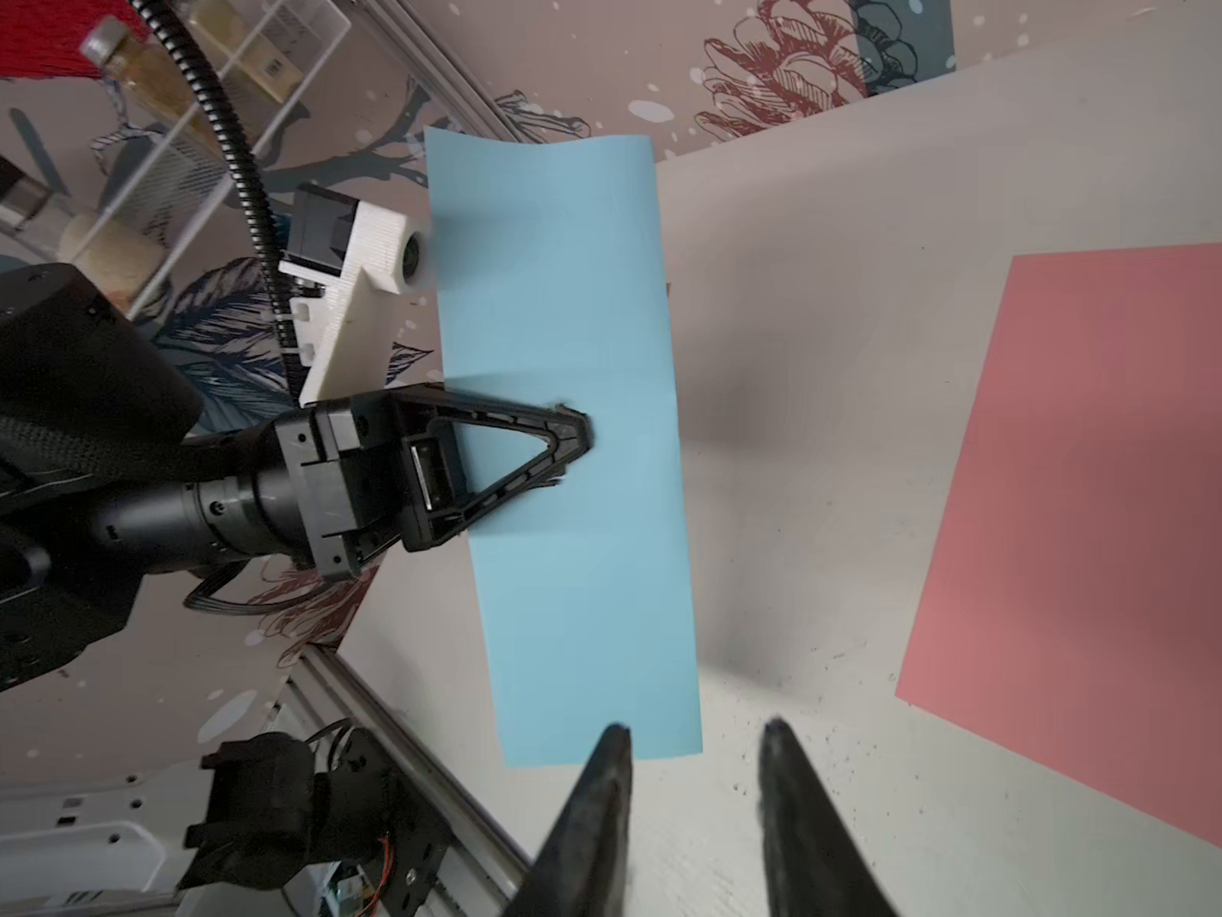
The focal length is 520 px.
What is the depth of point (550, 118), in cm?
75.8
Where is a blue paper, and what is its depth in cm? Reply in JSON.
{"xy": [545, 218], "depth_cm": 24.5}
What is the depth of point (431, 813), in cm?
44.1
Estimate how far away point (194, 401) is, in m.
0.217
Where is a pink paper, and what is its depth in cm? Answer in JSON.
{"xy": [1167, 625], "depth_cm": 24.9}
